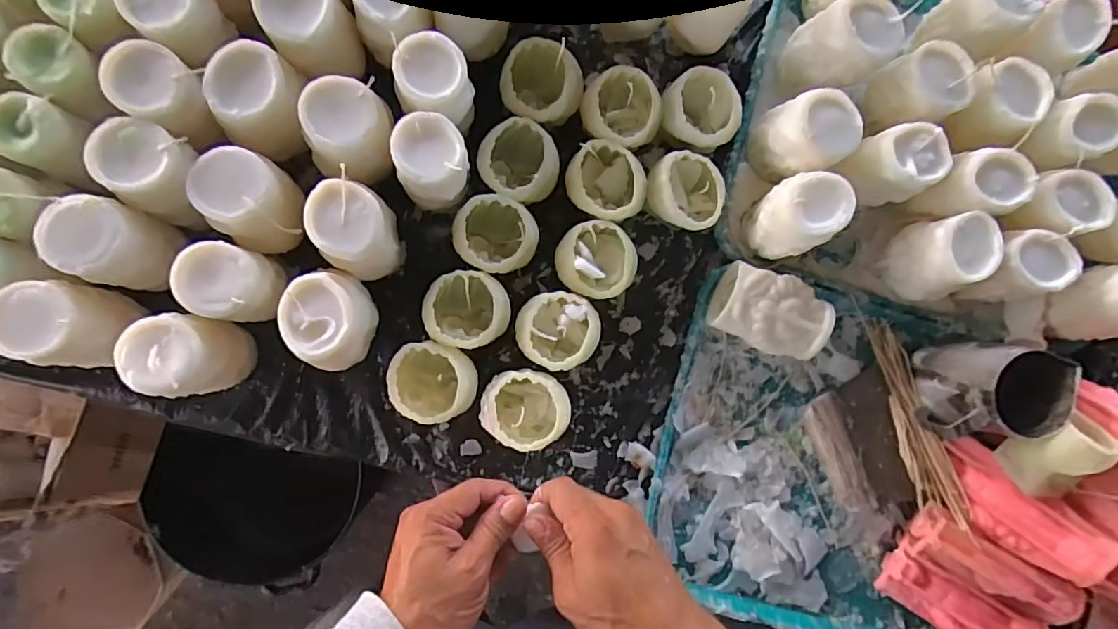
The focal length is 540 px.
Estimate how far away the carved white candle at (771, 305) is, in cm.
55.0
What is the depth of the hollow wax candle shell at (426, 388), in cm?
49.7
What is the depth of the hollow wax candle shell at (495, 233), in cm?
51.9
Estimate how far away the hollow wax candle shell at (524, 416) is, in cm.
50.7
